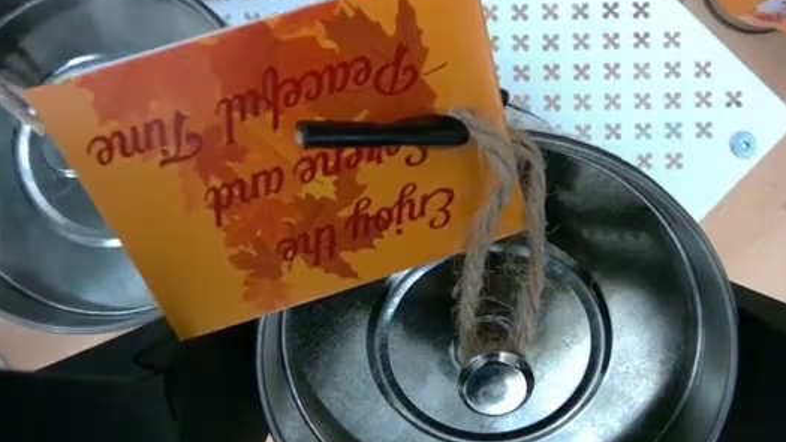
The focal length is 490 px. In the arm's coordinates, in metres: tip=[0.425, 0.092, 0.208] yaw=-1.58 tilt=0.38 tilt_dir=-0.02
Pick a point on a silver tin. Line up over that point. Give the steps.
Silver tin: pixel (497, 309)
Going straight down, the gripper lands at: (478, 276)
Gap right in the image ≈ 0.000 m
Gap up in the image ≈ -0.001 m
Image right, in the arm's axes = (cos(yaw), sin(yaw)) = (cos(-1.58), sin(-1.58)) = (-0.009, -1.000)
Image up, in the arm's axes = (-sin(yaw), cos(yaw)) = (1.000, -0.009)
Move = gap right × image right + gap up × image up = 0.000 × (-0.009, -1.000) + (-0.001) × (1.000, -0.009) = (-0.001, 0.000) m
Target = tip + move = (0.425, 0.092) + (-0.001, 0.000) = (0.424, 0.092) m
Distance to move = √((-0.001)² + 0.000²) = 0.001 m
Lined up before the move (within 0.02 m)? 0.001 < 0.02, so yes
